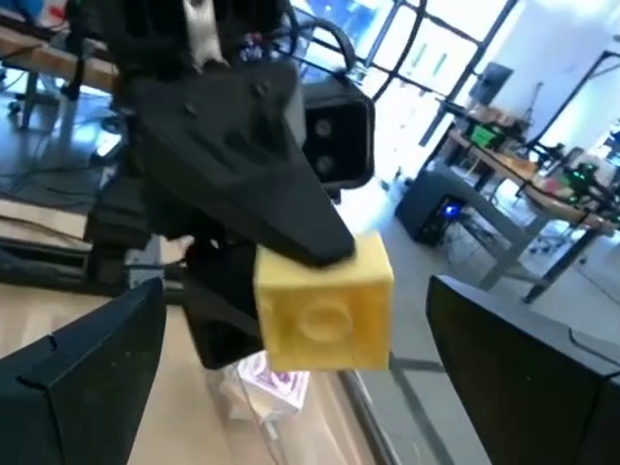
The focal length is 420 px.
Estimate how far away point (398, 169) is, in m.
4.704
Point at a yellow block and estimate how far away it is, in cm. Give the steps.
Position in the image: (324, 308)
Endpoints: (257, 304), (390, 301)
Size in pixels = sqrt((390 - 257)^2 + (304 - 301)^2) = 133 px
True size: about 3.0 cm
Depth = focal length * true size / size in pixels = 420 * 3.0 / 133 = 9.5 cm
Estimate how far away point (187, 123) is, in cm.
13.1
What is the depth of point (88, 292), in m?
0.592
